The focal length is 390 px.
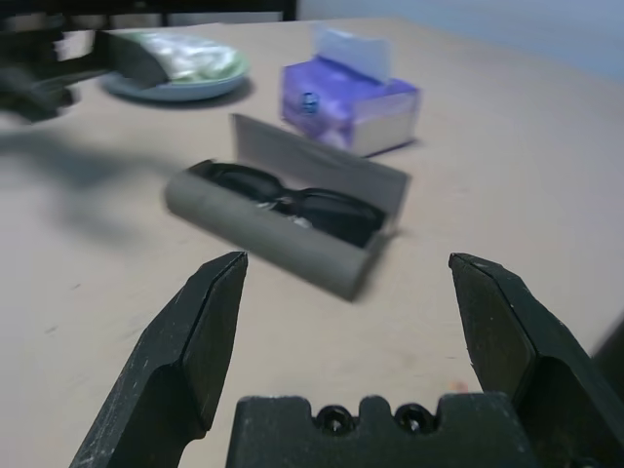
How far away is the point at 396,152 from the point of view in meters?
0.412

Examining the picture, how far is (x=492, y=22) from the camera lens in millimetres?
1149

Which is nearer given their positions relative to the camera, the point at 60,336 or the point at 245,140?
the point at 60,336

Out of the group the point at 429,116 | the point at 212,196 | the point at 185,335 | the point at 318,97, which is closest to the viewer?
the point at 185,335

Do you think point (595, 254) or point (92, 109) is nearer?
point (595, 254)

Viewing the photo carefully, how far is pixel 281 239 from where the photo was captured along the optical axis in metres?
0.243

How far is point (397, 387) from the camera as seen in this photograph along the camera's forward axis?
191 millimetres

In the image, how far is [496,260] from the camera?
283 millimetres

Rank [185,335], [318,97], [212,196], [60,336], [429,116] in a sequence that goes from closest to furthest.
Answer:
[185,335] → [60,336] → [212,196] → [318,97] → [429,116]

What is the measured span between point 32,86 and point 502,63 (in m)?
0.918

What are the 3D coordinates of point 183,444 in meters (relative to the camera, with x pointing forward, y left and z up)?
(0.083, 0.027, -0.046)

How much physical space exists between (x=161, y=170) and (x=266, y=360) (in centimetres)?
20.3

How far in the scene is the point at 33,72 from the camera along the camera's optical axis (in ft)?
0.760

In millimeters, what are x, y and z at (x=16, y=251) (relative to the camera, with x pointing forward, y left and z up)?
(229, 175, -12)

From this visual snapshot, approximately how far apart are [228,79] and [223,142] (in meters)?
0.117

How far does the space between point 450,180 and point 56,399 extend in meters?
0.348

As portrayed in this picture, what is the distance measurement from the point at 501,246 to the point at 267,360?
0.208m

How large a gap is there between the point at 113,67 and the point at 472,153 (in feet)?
1.195

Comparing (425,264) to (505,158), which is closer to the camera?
(425,264)

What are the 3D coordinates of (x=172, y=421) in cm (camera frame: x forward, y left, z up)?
(7.8, 2.8, -3.9)

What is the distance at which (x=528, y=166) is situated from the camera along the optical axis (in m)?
0.426

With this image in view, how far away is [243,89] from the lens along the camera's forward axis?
19.95 inches

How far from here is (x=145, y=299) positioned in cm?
21.4
